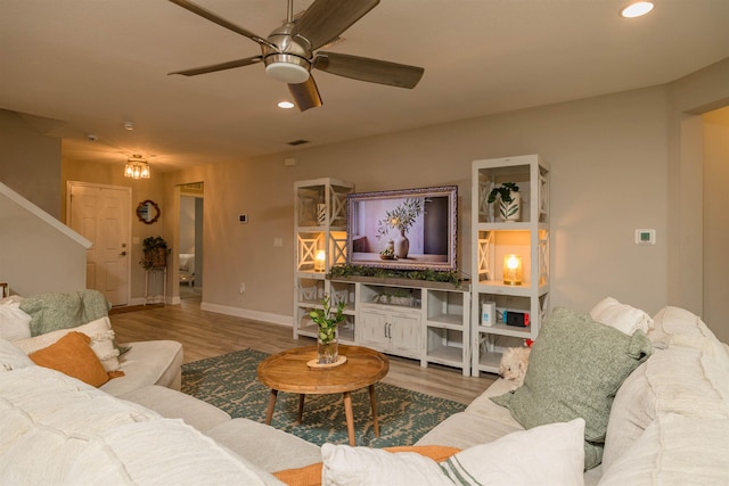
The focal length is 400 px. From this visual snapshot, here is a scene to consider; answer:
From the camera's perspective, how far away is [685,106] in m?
2.96

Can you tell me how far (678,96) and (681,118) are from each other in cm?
18

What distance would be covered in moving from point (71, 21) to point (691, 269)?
177 inches

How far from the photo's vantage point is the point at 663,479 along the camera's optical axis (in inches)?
21.9

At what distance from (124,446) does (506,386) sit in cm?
193

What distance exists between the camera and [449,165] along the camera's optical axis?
165 inches

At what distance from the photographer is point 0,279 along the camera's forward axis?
3605 mm

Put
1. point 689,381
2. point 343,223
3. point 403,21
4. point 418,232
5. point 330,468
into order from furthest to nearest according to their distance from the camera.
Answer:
point 343,223
point 418,232
point 403,21
point 689,381
point 330,468

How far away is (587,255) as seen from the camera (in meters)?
3.50

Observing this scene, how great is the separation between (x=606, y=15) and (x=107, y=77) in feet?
11.2

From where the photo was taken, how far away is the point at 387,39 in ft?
8.09

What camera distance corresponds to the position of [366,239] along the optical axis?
4387mm

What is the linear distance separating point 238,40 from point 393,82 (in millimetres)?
1085

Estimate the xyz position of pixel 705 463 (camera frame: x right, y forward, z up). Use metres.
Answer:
(0.49, 0.58, -0.32)

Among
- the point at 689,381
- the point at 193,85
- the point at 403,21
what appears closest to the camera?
the point at 689,381

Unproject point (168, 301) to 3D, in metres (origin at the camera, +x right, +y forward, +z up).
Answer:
(-3.59, 7.32, -1.06)

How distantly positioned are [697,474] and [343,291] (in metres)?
4.33

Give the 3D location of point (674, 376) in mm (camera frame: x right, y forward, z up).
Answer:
(784, 1011, -336)

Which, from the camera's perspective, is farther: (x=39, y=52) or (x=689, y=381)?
(x=39, y=52)

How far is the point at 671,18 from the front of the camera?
2205 millimetres

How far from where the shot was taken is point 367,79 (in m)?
2.12

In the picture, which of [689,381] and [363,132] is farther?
[363,132]

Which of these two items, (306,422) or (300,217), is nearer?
(306,422)
